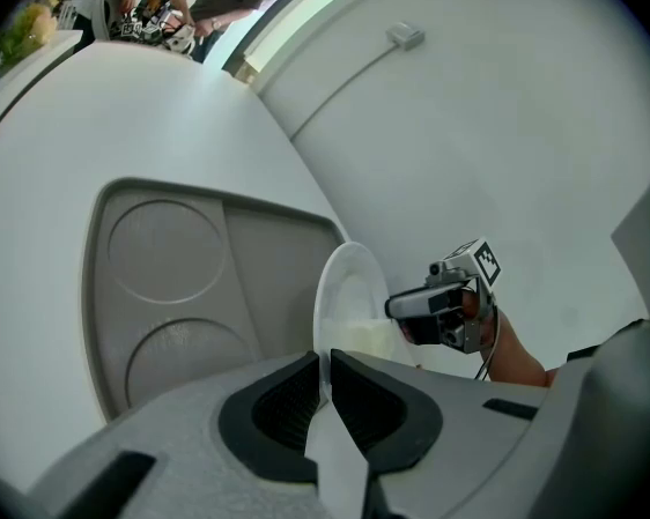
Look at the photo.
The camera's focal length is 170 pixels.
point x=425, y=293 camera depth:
191 mm.
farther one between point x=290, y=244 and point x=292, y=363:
Point x=290, y=244.
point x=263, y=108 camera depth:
477 mm.
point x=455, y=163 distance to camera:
362 mm.
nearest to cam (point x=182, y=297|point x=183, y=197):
Point x=182, y=297.
